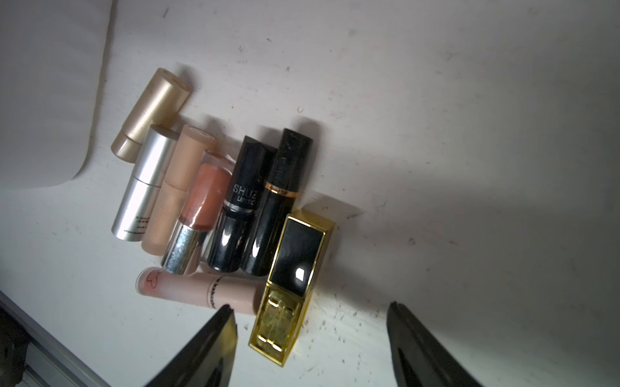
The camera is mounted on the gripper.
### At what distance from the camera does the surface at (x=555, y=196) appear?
99 mm

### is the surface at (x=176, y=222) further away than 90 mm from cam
yes

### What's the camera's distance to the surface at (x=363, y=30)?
119 mm

